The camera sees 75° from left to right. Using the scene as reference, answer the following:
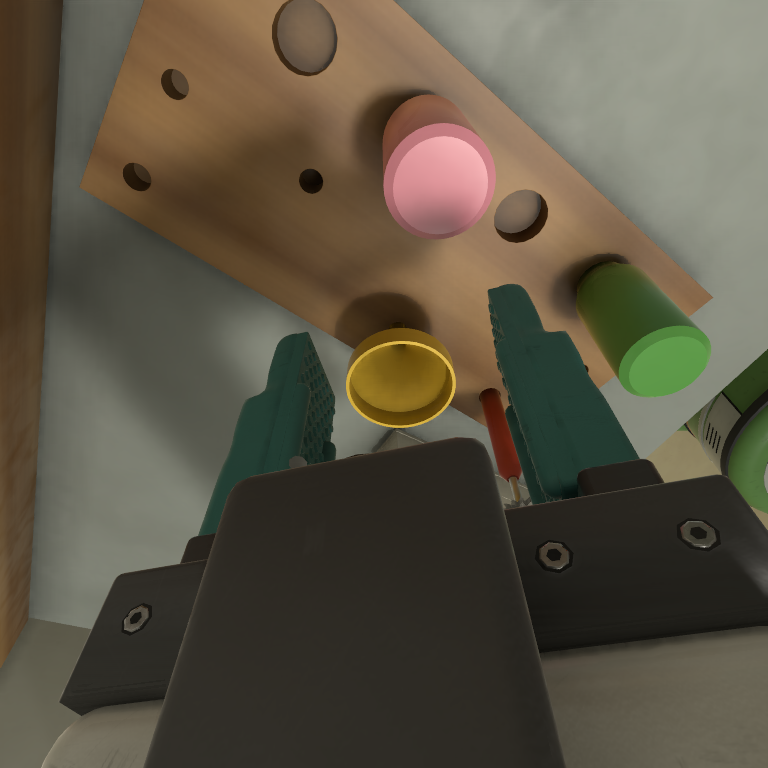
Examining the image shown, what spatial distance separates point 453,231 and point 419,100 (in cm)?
5.9

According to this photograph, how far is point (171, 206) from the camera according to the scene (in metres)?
0.235

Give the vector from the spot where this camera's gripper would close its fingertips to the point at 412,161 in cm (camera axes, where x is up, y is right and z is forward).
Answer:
(5.7, 0.2, -0.5)

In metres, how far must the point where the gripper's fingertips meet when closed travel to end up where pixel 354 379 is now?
0.093

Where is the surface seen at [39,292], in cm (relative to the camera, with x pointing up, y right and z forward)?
(5.0, -18.7, 27.0)

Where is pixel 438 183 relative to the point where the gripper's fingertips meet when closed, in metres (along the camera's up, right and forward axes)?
(0.052, 0.010, -0.001)

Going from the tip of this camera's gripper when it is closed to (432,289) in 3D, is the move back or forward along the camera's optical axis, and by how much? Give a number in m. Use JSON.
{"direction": "forward", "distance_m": 0.104}

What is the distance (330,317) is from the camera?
27.2cm

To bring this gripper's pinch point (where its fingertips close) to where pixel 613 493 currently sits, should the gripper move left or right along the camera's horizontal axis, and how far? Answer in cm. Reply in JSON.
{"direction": "right", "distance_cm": 2.6}

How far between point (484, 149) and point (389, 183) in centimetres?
3.1

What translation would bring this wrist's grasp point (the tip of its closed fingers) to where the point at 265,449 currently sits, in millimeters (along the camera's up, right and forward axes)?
(-26, -34, -45)

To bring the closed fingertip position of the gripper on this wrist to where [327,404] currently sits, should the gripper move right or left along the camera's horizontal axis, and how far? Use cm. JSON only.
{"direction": "left", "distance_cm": 2.4}

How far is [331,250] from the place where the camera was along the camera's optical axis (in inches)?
9.79

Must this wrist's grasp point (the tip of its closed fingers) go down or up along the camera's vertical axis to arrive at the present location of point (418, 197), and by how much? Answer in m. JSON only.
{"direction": "up", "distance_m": 0.048}

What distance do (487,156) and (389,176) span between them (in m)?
0.031

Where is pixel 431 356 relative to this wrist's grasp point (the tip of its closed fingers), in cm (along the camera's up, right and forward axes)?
(0.2, 1.7, 9.2)

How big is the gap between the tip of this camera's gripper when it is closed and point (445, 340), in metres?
0.128

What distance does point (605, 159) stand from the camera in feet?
0.789

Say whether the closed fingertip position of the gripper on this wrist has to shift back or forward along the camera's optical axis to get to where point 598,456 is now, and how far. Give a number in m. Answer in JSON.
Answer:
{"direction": "back", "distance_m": 0.071}

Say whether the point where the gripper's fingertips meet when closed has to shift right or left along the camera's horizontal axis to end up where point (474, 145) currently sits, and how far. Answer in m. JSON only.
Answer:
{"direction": "right", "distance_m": 0.021}
